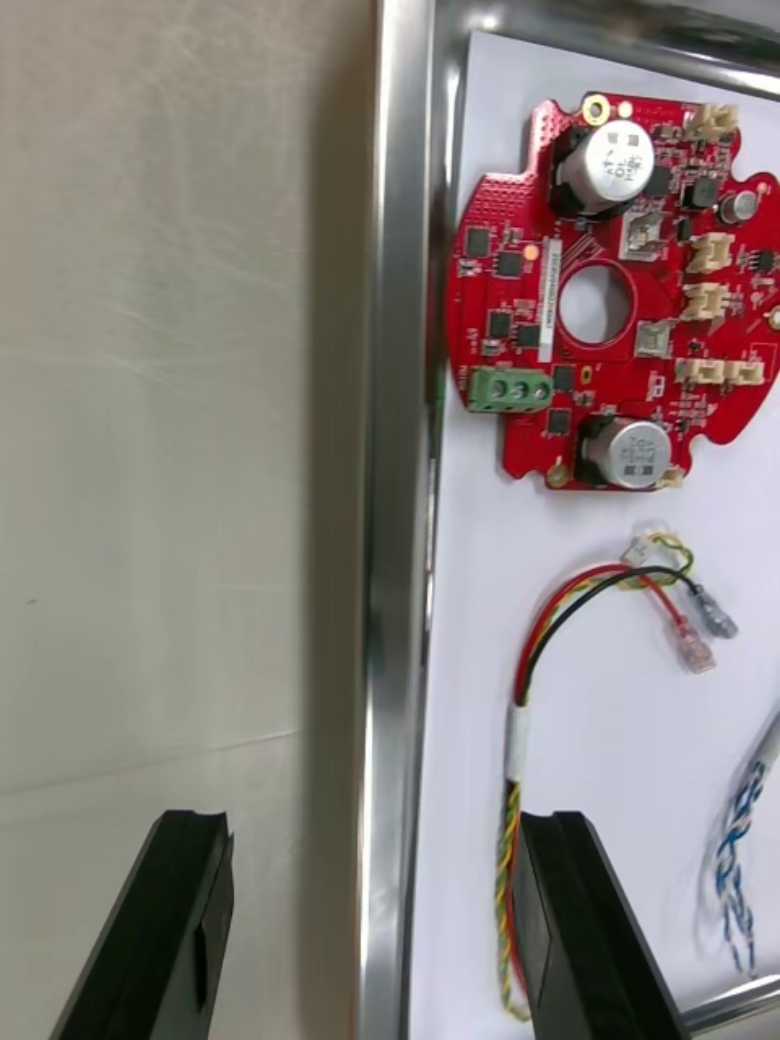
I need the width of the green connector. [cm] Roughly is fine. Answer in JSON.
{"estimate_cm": 1}

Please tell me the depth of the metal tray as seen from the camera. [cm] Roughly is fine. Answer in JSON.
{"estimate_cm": 13}

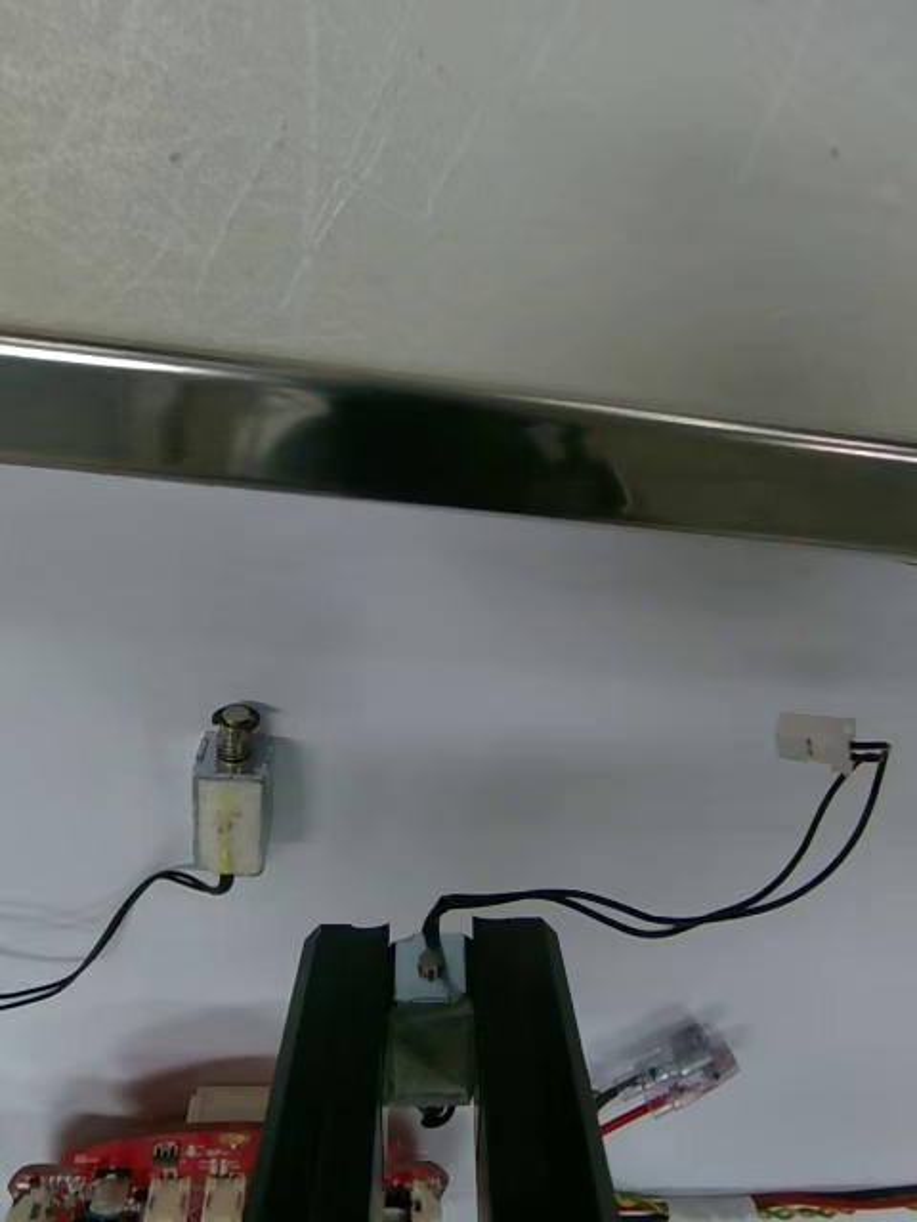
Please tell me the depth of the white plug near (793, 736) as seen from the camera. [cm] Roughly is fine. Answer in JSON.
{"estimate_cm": 12}

